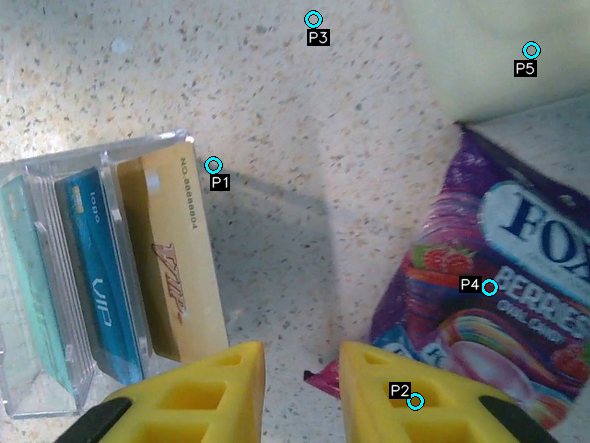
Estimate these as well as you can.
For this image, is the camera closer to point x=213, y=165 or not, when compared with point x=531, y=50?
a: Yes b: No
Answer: b
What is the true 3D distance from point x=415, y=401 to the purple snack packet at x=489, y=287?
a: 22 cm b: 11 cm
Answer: b
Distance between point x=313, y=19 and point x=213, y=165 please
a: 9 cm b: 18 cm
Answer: a
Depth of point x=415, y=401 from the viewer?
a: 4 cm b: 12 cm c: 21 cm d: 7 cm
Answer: d
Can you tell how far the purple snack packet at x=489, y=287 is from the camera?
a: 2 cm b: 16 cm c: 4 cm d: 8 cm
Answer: b
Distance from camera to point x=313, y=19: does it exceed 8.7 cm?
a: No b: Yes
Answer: b
